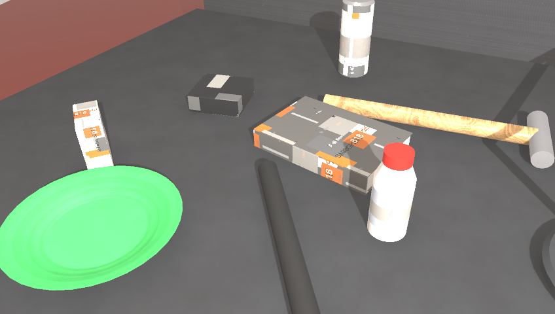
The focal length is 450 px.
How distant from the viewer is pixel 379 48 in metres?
0.928

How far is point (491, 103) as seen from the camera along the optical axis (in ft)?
2.401

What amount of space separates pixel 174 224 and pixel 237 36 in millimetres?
610

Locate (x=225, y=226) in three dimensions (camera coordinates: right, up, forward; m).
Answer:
(-0.059, -0.078, 0.510)

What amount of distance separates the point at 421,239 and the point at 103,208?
364mm

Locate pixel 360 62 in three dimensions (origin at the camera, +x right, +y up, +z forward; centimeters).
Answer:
(14.5, 16.6, 79.6)

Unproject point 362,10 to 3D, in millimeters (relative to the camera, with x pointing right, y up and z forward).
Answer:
(140, 240, 742)

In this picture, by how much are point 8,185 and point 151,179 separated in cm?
19.2

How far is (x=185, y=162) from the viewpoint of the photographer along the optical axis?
613 mm

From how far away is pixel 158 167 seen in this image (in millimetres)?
604

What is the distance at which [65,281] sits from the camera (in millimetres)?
430

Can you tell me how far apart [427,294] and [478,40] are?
0.674 m

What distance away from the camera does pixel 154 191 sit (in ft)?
1.777

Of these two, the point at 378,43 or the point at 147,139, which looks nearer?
the point at 147,139

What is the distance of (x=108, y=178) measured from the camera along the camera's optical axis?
56.1 centimetres

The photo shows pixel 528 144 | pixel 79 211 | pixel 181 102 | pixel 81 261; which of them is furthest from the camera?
pixel 181 102

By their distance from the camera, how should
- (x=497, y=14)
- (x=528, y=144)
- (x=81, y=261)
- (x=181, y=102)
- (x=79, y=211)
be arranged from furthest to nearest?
(x=497, y=14) > (x=181, y=102) > (x=528, y=144) > (x=79, y=211) > (x=81, y=261)

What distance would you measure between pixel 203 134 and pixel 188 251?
0.761 ft

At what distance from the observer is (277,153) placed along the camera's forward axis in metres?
0.619

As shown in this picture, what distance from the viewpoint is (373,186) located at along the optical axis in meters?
0.467

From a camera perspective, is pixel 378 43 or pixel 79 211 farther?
pixel 378 43

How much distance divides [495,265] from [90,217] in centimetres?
44.1

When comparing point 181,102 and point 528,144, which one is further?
point 181,102
